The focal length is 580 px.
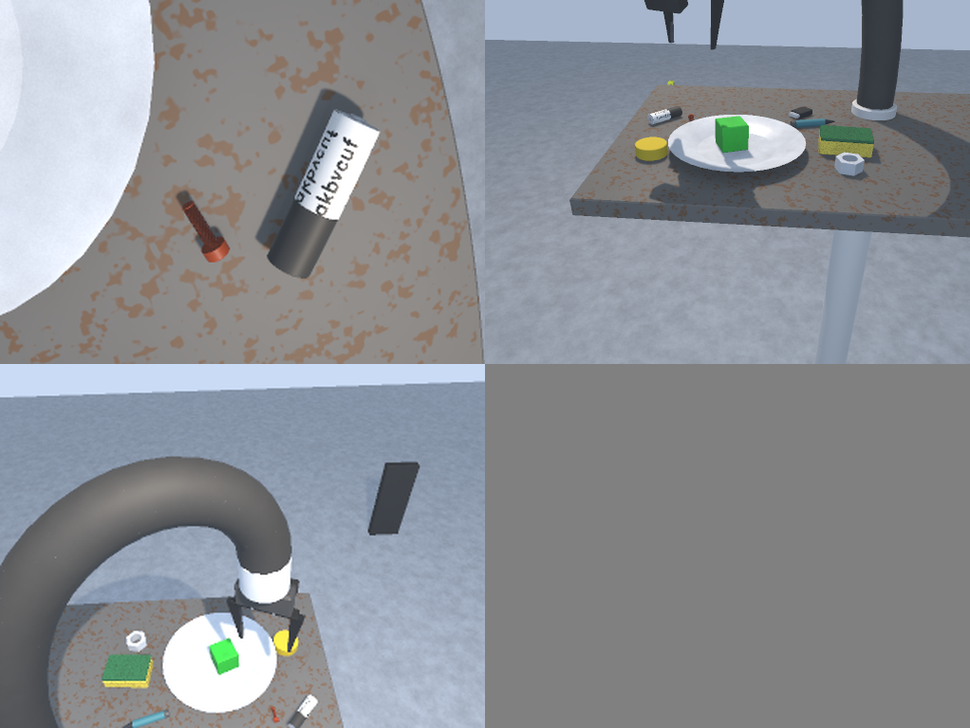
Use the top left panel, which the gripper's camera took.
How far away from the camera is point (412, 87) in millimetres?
247

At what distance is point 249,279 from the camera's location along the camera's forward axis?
264 millimetres

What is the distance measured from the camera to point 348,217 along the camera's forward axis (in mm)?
262

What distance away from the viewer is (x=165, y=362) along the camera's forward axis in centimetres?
27.1
